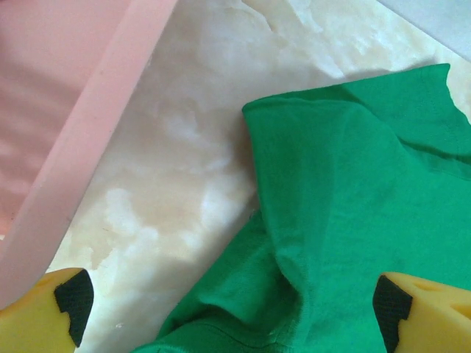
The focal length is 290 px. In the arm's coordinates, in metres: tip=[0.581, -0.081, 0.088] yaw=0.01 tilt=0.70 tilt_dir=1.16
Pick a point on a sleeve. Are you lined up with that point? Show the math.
Sleeve: pixel (353, 206)
Going straight down, the gripper lands at: (191, 262)
Error right in the image ≈ 0.099 m
Error up in the image ≈ 0.033 m
Image right, in the arm's axes = (cos(yaw), sin(yaw)) = (cos(0.01), sin(0.01)) = (1.000, 0.010)
Image up, in the arm's axes = (-sin(yaw), cos(yaw)) = (-0.010, 1.000)
Move = error right * image right + error up * image up = 0.099 * (1.000, 0.010) + 0.033 * (-0.010, 1.000) = (0.099, 0.034) m
New position = tip + move = (0.581, -0.081) + (0.099, 0.034) = (0.680, -0.047) m
Distance to move = sqrt(0.099^2 + 0.034^2) = 0.105 m
Lined up (within 0.02 m)? 0.105 >= 0.02, so no
